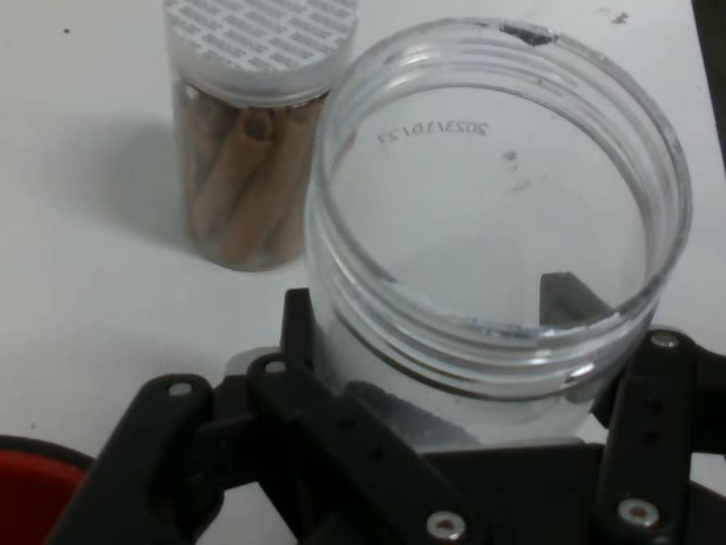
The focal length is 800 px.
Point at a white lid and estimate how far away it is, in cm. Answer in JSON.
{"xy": [259, 15], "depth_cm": 25.8}
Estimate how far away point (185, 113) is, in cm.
27.7
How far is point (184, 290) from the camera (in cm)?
33.3
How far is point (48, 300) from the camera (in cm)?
32.5
